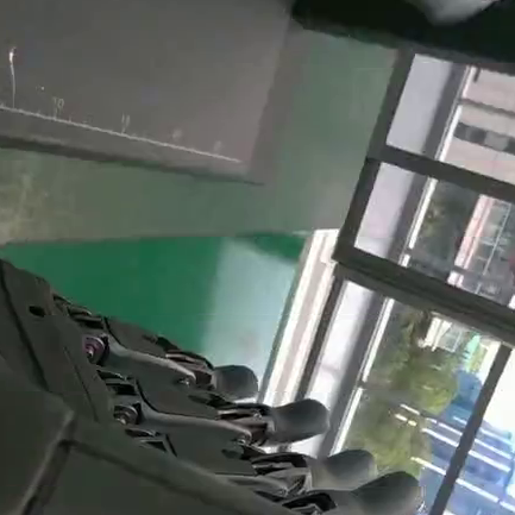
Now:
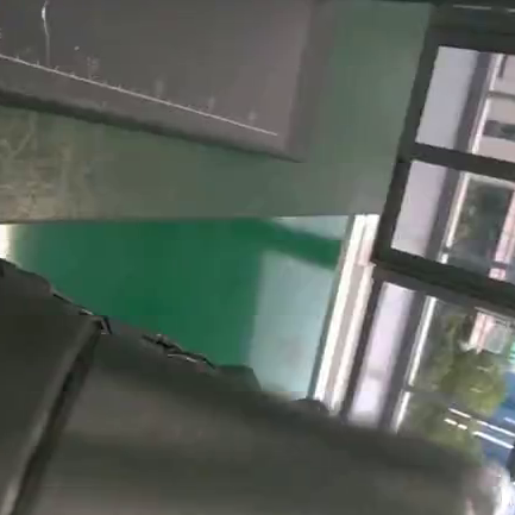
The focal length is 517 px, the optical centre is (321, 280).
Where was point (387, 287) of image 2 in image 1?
[347, 285]
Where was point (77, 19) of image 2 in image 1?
[44, 61]
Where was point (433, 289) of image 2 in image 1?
[392, 291]
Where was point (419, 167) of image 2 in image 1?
[387, 169]
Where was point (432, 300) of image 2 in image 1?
[390, 300]
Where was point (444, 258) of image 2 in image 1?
[405, 260]
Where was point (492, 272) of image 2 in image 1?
[451, 278]
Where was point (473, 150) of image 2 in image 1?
[441, 156]
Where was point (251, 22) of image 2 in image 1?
[221, 54]
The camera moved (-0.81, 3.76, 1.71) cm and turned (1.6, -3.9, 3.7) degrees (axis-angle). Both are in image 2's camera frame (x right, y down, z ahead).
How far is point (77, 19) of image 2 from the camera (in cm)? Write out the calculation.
Same point in image 1: (44, 61)
Lens distortion: small
Without the rotation = (44, 61) rotated by (-1.6, 3.9, -3.7) degrees = (78, 101)
Disparity in y = 101 − 19 = 82 px
Pixels from centre = 101 − 280 = -179 px
Depth = (focal length × move down − pixels from centre × move ahead) ÷ disparity = (517 × 3.76 − (-179) × 1.71) ÷ 82 = (1943.92 − (-306.09)) ÷ 82 = 2250.01 ÷ 82 = 27.4 cm
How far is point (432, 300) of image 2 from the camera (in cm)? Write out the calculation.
Same point in image 1: (390, 300)
Lens distortion: small
Without the rotation = (390, 300) rotated by (-1.6, 3.9, -3.7) degrees = (428, 309)
Disparity in y = 309 − 300 = 9 px, too small to triangulate
Depth ≈ 287.3 cm
